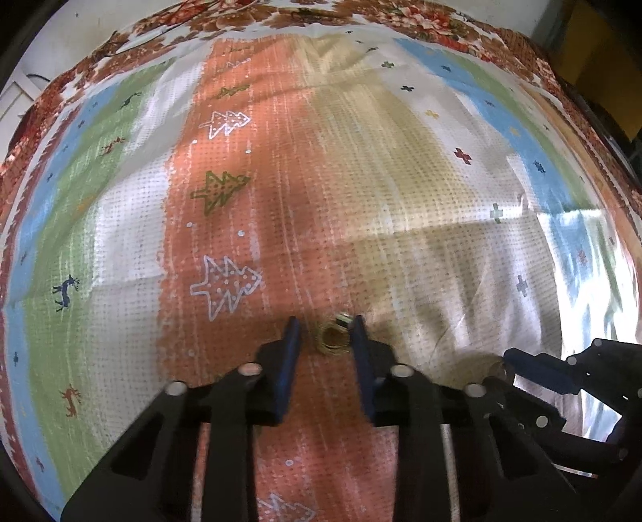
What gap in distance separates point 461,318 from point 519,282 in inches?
2.47

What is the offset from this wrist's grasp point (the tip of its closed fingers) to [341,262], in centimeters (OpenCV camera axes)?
(0.9, -3.6, 0.4)

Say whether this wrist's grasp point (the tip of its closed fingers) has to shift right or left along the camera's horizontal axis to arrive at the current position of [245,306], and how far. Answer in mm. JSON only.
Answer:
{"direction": "left", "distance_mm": 42}

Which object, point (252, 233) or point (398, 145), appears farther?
point (398, 145)

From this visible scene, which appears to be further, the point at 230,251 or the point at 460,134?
the point at 460,134

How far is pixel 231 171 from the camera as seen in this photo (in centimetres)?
15.4

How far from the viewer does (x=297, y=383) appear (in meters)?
0.112

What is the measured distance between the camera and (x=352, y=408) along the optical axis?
0.354 feet

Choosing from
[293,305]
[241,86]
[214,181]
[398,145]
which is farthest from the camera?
[241,86]

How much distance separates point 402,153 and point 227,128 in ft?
0.463

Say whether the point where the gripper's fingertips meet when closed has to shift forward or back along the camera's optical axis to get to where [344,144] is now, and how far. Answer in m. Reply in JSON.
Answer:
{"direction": "forward", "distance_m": 0.038}

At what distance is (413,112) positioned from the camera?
19.2 cm

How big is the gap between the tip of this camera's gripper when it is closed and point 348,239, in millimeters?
52

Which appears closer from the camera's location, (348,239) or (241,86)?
(348,239)

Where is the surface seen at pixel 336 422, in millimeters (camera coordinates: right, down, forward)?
(5, 78, 105)

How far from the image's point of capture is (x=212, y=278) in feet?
0.416

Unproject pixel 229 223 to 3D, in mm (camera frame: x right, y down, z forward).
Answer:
(-57, -25, 139)

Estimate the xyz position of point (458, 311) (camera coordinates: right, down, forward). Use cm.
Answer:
(7.8, 2.7, 12.8)

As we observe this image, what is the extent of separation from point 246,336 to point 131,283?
0.277ft

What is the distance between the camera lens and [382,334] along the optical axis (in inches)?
4.80

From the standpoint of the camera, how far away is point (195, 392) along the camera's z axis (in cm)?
6.7

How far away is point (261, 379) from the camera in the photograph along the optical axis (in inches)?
2.94

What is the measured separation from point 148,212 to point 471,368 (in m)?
0.230

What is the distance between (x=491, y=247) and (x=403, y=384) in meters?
0.127

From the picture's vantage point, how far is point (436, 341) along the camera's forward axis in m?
0.121

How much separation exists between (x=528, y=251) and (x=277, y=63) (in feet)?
1.064

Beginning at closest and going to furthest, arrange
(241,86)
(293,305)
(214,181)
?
(293,305)
(214,181)
(241,86)
